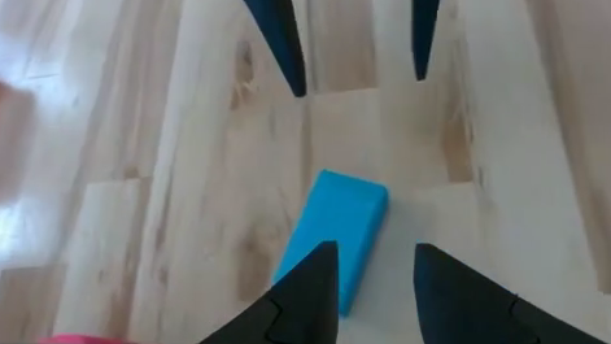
Judging by eye, the spot at pixel (142, 330) is 21 cm from the camera.
Of the spot at pixel (42, 178) and the spot at pixel (398, 340), the one in front from the camera's view is the spot at pixel (398, 340).
The distance of the spot at pixel (110, 51) from the spot at pixel (142, 330) is about 20 cm.
The camera is separated from the spot at pixel (309, 286) by 8 cm.
Of the spot at pixel (257, 142) and the spot at pixel (110, 51), the more remote from the camera is the spot at pixel (110, 51).
